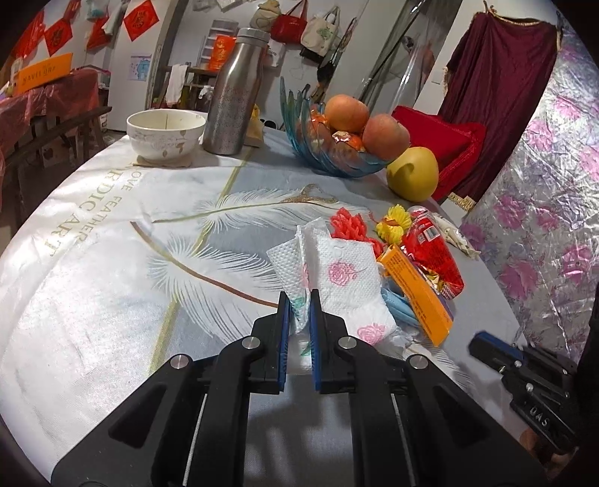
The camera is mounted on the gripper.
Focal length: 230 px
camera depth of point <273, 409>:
4.4 inches
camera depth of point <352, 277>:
5.5 inches
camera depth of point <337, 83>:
70.1 inches
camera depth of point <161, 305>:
5.3 inches
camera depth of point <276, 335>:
3.4 inches
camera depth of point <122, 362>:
3.7 inches
